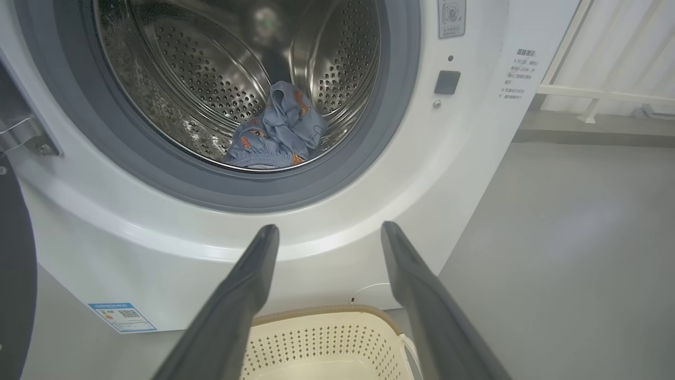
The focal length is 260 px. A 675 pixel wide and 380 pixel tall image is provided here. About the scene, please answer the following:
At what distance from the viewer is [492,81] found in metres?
0.230

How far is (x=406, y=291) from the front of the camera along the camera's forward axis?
0.248 ft

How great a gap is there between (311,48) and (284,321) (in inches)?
18.90

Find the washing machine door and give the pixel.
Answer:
[13,274]

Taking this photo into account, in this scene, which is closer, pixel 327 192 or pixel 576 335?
pixel 327 192

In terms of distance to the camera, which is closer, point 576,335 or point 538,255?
point 576,335

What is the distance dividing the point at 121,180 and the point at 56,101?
90 millimetres

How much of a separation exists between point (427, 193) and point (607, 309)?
0.608 metres

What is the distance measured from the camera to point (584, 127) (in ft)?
3.867

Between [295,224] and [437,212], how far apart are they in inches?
7.37

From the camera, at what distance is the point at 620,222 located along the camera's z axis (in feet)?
2.521

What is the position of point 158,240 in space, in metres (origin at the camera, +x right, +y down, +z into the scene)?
(-0.220, 0.066, 0.309)

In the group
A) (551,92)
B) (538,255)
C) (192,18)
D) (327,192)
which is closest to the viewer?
(327,192)

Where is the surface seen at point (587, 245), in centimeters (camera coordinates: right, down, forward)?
(69.5, 16.3, 68.9)

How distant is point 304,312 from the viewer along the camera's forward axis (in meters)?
0.377

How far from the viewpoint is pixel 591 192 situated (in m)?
0.886

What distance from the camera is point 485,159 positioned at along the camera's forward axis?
0.946 ft

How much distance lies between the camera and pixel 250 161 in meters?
0.387
